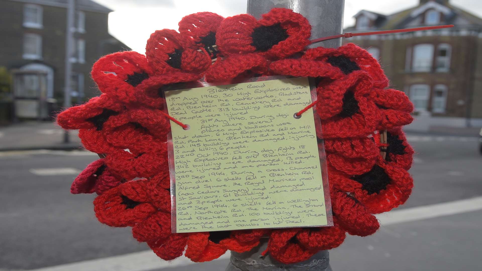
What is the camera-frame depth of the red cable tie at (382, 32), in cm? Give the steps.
Edges: (310, 41), (453, 24)
True span across the view ≈ 12.1 cm
Apparent span = √((453 − 310)² + (41 − 24)²) = 144 px
Focal length ≈ 710 px
Depth = focal length × true span ÷ apparent span = 710 × 12.1 ÷ 144 = 59.7 cm
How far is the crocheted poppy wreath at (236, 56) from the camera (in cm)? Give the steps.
Edges: (56, 116), (413, 119)
True span across the view ≈ 29.7 cm
Apparent span = √((413 − 56)² + (119 − 116)²) = 357 px
Depth = focal length × true span ÷ apparent span = 710 × 29.7 ÷ 357 = 59.1 cm
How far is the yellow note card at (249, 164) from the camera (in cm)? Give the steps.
Edges: (168, 154), (325, 154)
True span across the view ≈ 13.0 cm
Apparent span = 325 − 168 = 157 px
Depth = focal length × true span ÷ apparent span = 710 × 13.0 ÷ 157 = 58.8 cm
